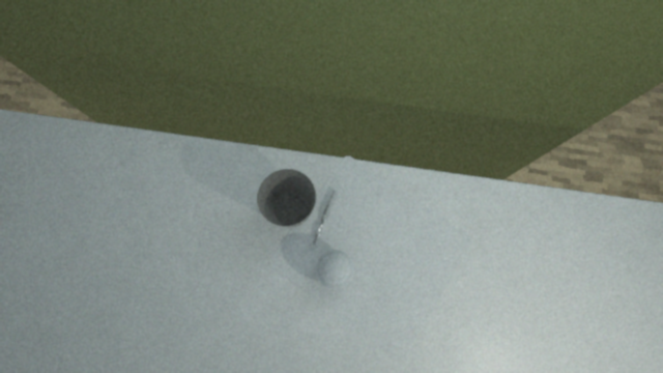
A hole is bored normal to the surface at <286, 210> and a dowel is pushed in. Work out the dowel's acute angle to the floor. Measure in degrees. 90
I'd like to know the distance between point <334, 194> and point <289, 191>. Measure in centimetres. 8.5
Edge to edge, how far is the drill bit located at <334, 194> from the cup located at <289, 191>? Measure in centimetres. 2.1
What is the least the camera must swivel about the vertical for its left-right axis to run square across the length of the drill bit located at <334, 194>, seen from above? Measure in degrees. 23
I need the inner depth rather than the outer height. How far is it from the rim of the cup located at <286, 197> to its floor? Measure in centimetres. 8.7
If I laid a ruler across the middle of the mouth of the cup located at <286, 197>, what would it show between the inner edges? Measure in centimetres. 9.5
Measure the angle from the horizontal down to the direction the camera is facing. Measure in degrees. 75
